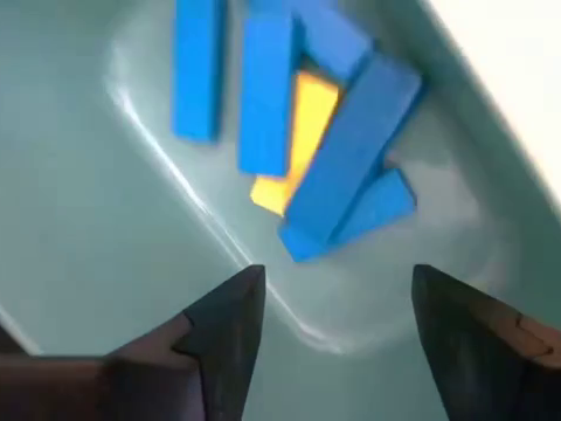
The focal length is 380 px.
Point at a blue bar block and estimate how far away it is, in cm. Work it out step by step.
Location: (192, 60)
Edges: (174, 69), (221, 71)
Size in pixels = sqrt((221 - 174)**2 + (71 - 69)**2) = 47 px
Real size ~ 2.5 cm
Depth = focal length * real size / size in pixels = 380 * 2.5 / 47 = 20.2 cm
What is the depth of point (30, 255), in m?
0.161
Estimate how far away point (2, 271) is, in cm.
15.1
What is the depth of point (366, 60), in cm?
17.3
